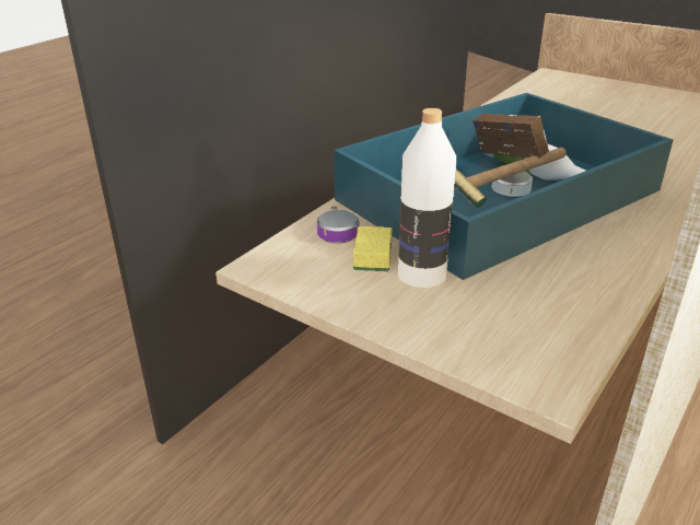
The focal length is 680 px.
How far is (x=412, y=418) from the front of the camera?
1826 mm

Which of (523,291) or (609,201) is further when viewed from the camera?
(609,201)

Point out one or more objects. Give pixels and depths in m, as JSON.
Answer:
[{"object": "sponge", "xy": [372, 248], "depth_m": 1.265}, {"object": "box", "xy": [511, 135], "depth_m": 1.493}, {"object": "hammer", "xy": [500, 173], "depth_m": 1.408}]

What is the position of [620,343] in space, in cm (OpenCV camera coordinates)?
(42.4, 12.8, 109.1)

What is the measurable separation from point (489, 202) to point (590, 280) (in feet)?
1.066

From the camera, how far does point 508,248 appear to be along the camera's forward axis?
4.223 ft

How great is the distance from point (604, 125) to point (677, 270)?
3.064 feet

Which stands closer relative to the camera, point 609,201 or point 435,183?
point 435,183

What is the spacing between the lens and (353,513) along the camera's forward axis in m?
1.570

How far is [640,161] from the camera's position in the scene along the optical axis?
1438mm

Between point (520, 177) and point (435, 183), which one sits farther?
point (520, 177)

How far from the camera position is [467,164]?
1.665 m

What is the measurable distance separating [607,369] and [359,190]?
614 millimetres

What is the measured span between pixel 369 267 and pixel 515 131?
1.567 feet

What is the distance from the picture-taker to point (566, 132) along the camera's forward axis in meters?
1.683

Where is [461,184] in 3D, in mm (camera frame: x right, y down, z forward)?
(219, -155, 1358)

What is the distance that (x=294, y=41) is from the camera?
5.520 feet

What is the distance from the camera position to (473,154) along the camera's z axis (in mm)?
1715
